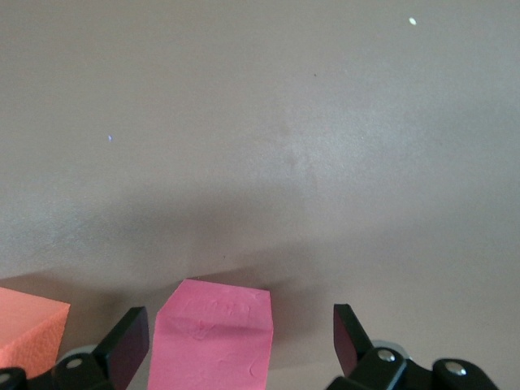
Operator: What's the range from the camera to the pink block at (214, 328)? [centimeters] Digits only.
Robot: 16
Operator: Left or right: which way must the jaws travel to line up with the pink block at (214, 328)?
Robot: left
